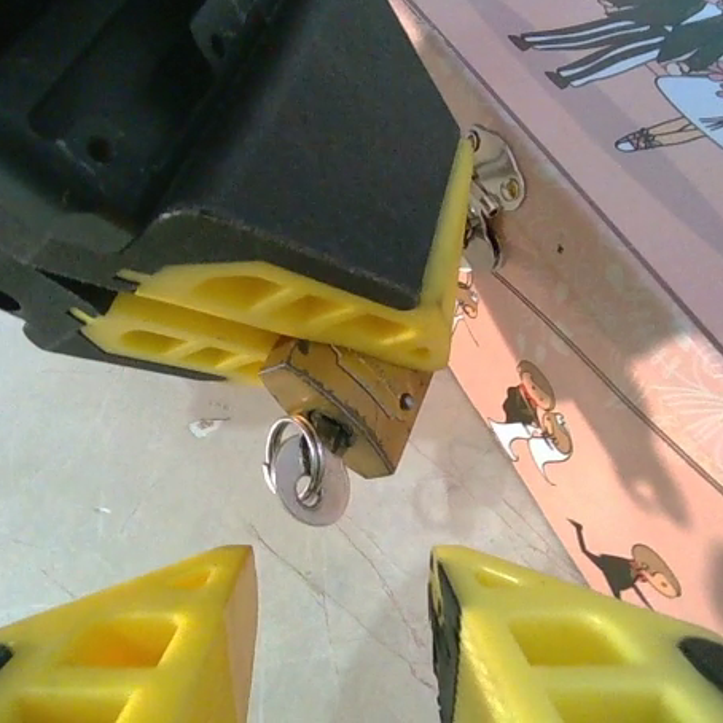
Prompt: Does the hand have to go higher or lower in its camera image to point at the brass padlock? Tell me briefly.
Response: Up, in the image.

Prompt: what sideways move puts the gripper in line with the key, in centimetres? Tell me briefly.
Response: About 0.6 cm left, I think.

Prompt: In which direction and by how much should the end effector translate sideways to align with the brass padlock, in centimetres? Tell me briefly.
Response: For the brass padlock: 0.1 cm right.

